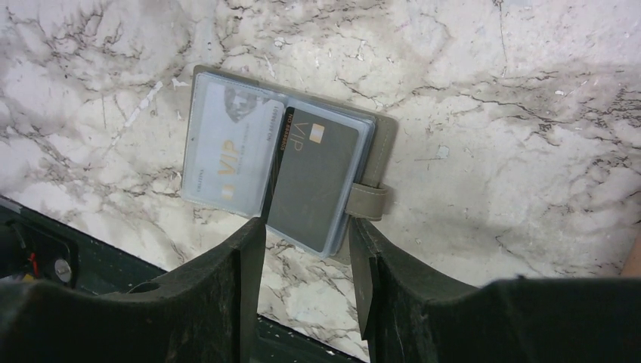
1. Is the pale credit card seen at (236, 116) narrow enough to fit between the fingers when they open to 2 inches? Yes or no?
no
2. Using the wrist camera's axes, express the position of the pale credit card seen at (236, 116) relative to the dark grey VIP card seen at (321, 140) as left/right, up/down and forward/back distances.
2.3 inches left, 0.7 inches up, 0.8 inches forward
